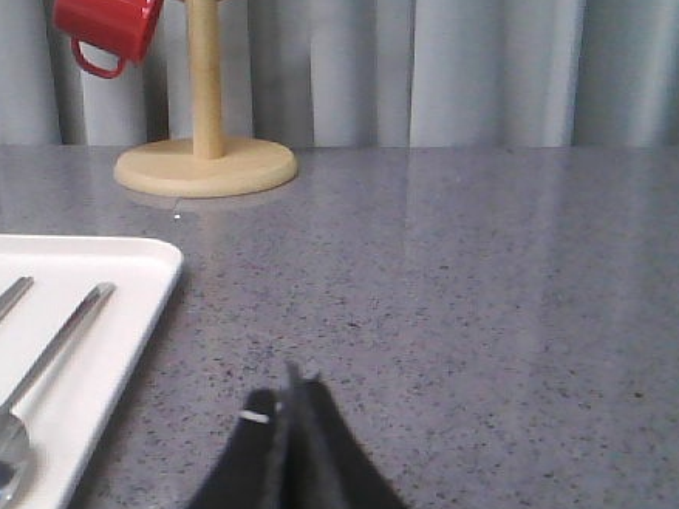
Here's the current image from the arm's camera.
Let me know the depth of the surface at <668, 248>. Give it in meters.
0.468 m

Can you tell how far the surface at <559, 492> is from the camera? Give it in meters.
0.264 m

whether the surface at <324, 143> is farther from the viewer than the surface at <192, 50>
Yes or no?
yes

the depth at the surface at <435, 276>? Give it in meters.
0.427 m

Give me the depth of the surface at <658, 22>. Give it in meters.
0.670 m

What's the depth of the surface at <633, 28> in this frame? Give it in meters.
0.679 m

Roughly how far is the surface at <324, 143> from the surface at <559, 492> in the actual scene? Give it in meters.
0.481 m

